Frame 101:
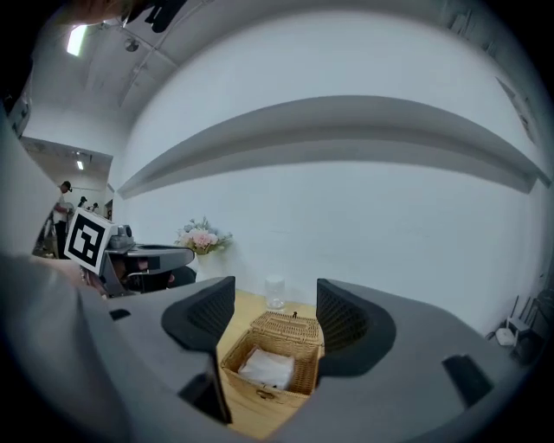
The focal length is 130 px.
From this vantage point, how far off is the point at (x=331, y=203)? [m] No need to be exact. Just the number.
0.46

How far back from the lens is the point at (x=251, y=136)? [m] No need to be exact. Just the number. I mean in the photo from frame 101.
0.56

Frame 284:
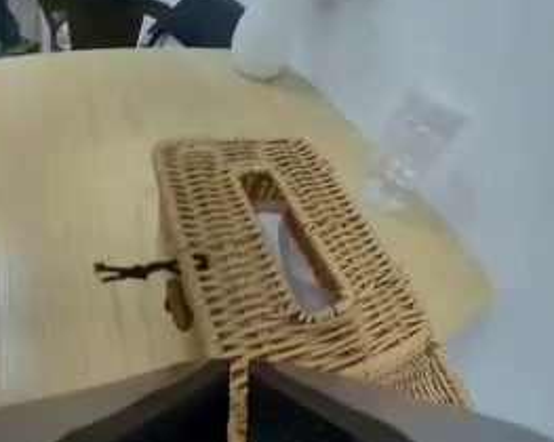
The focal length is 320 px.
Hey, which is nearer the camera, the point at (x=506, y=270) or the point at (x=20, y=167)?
point at (x=20, y=167)

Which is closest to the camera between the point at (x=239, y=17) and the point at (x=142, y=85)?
point at (x=142, y=85)

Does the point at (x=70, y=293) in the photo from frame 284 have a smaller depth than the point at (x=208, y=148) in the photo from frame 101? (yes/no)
Yes.

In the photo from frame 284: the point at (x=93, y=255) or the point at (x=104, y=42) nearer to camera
point at (x=93, y=255)

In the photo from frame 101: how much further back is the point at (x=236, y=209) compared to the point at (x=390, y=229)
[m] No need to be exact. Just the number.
0.21

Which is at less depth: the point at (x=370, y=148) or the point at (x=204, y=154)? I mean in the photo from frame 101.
point at (x=370, y=148)

